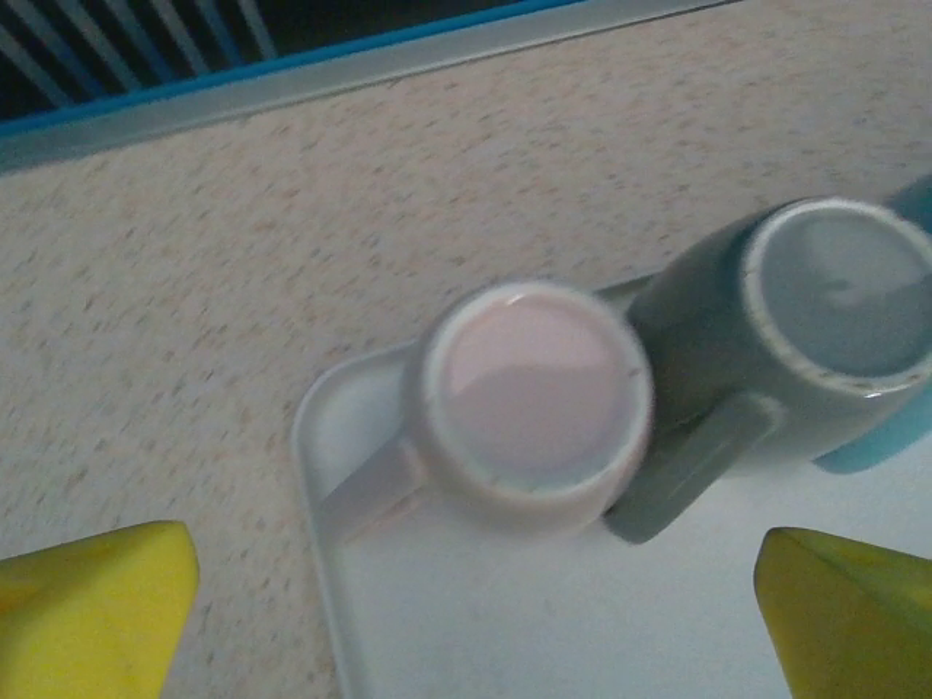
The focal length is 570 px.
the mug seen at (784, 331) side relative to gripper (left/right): right
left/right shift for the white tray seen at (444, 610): left by 1.1 centimetres
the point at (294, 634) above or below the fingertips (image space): below
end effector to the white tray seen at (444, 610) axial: 7.6 centimetres
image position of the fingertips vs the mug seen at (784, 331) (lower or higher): lower
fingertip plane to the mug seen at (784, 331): 5.6 centimetres
